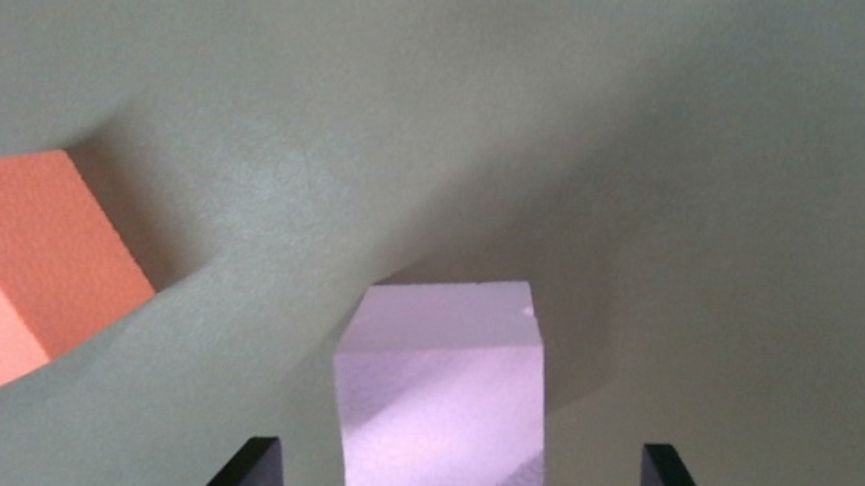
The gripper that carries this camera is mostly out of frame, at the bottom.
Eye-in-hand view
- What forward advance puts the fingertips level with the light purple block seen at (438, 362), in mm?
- 10 mm
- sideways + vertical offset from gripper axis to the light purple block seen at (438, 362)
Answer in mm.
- 7 mm left, 28 mm up
